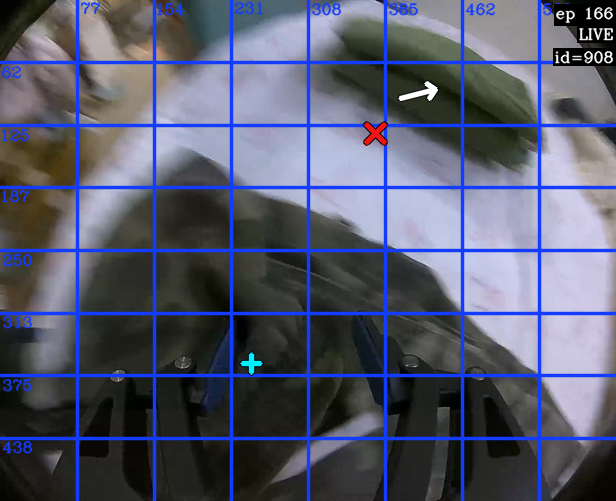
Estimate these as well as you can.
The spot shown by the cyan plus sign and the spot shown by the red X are 0.231 meters apart.
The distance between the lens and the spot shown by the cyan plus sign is 0.123 meters.
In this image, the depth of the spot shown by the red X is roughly 0.211 meters.
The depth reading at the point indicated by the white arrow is 0.161 meters.
